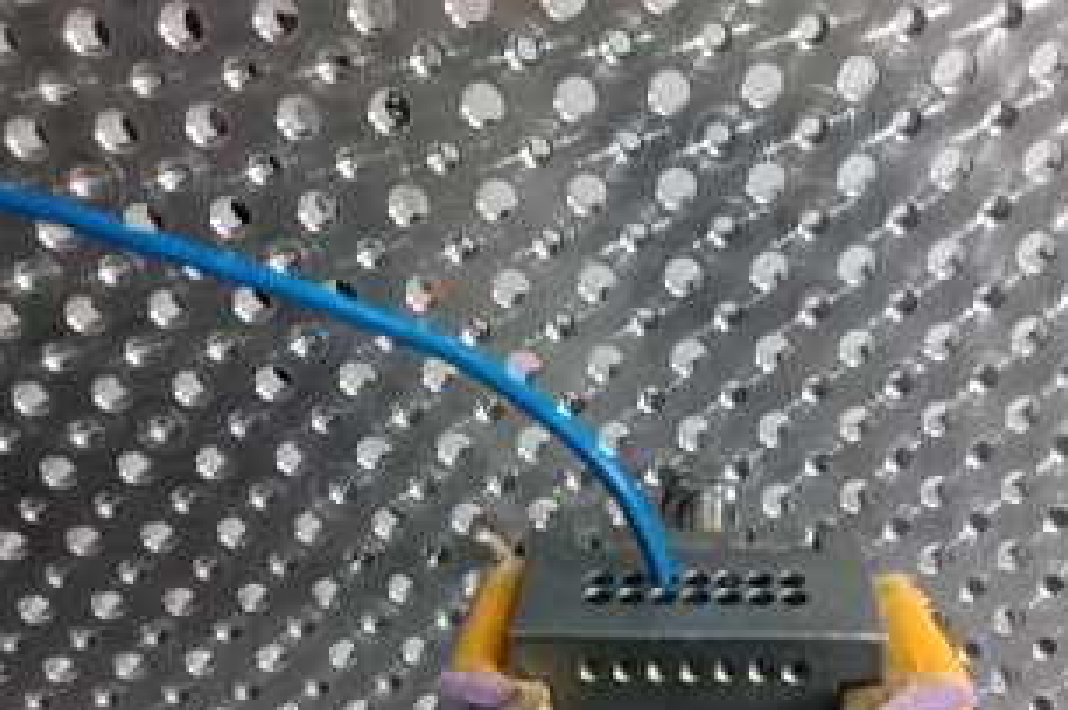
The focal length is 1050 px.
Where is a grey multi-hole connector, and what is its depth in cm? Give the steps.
Pixel: (744, 641)
Edge pixels: (509, 633), (880, 633)
Size in the image = 880 - 509 = 371 px
True size: about 4.4 cm
Distance from the camera = focal length * true size / size in the image = 1050 * 4.4 / 371 = 12.5 cm
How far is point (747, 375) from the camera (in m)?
0.254
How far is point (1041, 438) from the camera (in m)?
0.260
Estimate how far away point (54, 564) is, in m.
0.279
